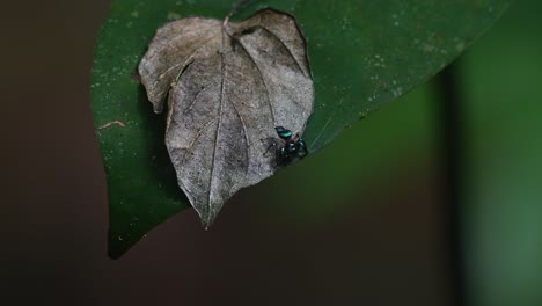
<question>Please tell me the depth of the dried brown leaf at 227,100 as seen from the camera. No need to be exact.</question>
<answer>~168 mm</answer>
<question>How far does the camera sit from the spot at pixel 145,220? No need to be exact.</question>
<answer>~169 mm</answer>
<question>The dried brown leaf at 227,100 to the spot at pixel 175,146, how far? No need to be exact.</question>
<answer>~12 mm</answer>
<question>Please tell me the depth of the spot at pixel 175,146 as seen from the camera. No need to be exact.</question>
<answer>~167 mm</answer>
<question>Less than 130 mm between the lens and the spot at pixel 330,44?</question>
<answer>no</answer>
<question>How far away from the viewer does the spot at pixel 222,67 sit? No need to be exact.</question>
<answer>~169 mm</answer>
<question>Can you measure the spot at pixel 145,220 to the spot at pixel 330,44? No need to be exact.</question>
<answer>~45 mm</answer>
